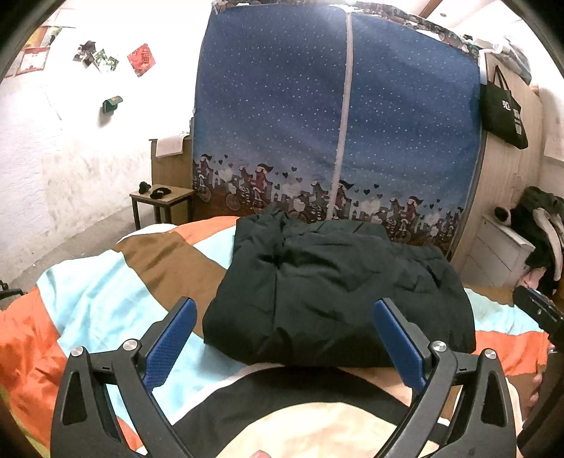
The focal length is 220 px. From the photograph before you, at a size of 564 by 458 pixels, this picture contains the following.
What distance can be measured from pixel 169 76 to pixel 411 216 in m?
2.681

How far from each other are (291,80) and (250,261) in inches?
35.37

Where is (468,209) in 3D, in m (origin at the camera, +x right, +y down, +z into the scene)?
(1.077, -0.160, 0.924)

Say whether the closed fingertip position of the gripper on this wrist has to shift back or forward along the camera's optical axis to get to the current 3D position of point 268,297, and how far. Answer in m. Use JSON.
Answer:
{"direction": "forward", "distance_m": 0.166}

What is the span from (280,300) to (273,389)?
5.46 inches

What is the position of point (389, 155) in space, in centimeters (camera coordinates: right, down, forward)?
(47.4, -36.6, 85.1)

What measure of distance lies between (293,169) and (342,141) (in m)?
0.256

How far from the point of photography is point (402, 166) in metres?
0.855

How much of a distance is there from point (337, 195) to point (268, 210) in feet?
2.030

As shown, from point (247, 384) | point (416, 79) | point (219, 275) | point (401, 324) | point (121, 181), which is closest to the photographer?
point (401, 324)

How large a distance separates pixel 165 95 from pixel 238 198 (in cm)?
185.9

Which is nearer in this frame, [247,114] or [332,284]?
[332,284]

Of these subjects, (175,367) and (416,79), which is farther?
(416,79)

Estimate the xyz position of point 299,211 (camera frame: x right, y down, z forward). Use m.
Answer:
(0.071, -0.123, 1.028)

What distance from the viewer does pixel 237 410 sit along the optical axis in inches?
8.64

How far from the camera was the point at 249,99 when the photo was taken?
2.878ft

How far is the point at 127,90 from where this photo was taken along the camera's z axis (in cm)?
129.9

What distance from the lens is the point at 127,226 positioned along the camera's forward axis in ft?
4.938

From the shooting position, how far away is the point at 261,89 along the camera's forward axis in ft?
2.787

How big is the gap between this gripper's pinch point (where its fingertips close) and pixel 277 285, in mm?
185

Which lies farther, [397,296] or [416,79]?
[416,79]

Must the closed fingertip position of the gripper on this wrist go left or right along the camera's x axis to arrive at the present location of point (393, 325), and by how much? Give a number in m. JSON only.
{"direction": "right", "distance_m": 0.052}

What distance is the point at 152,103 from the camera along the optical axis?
1646mm

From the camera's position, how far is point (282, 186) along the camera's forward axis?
100.2 cm

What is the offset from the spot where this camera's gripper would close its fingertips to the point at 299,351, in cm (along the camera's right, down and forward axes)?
(2.1, 11.7, 13.0)

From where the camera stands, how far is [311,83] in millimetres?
794

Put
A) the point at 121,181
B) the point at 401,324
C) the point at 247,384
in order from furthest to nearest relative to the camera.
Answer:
the point at 121,181 > the point at 247,384 > the point at 401,324
